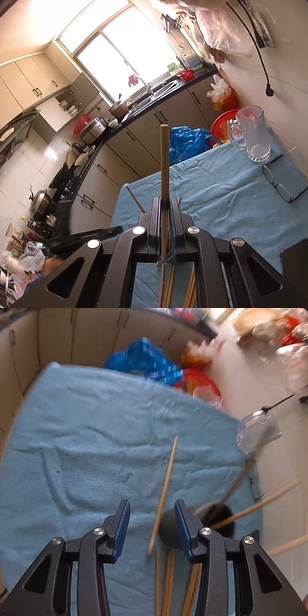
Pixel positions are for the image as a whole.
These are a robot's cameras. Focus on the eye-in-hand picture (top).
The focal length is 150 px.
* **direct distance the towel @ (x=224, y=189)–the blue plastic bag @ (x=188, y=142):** 39.1 cm.
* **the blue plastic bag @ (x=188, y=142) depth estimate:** 72.7 cm.
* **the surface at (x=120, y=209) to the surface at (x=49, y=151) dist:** 147.0 cm.
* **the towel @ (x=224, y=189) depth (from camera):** 37.1 cm.
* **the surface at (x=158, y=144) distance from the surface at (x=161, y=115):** 34.8 cm.
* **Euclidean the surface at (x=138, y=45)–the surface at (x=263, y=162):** 185.9 cm.
